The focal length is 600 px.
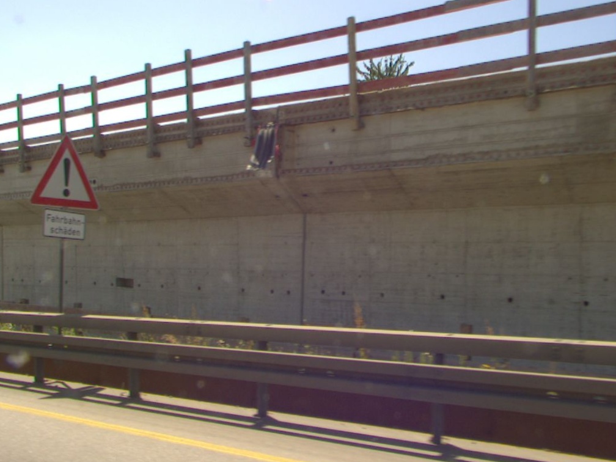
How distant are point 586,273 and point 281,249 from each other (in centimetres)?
552

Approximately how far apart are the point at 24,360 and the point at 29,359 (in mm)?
130

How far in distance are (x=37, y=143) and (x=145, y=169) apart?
3544 millimetres

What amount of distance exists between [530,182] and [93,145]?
921 cm

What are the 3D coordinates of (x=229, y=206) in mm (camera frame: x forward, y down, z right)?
(12009, -463, -1558)

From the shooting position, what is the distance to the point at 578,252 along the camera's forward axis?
29.1ft

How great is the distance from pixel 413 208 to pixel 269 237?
308cm

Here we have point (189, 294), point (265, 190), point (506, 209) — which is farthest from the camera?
point (189, 294)

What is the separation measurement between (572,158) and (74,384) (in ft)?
24.3

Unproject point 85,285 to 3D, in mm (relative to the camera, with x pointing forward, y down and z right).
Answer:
(15003, 1326, -5522)

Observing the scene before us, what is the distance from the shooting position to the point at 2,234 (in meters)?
17.0

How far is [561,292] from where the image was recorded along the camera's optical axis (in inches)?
353

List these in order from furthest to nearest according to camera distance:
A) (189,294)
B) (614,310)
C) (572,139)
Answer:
1. (189,294)
2. (614,310)
3. (572,139)

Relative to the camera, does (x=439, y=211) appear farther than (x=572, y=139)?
Yes

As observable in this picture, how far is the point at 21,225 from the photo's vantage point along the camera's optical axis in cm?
1651

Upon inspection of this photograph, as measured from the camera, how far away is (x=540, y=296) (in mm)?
9142

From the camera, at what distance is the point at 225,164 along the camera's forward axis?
11.2 meters

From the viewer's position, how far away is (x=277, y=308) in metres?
11.8

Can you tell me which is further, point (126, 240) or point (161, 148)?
point (126, 240)

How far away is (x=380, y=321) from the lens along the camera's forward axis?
10554mm

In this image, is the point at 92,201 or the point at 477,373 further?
the point at 92,201

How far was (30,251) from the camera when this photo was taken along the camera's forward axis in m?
16.3

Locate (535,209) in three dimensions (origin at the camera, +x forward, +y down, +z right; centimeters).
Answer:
(920, -31, 351)
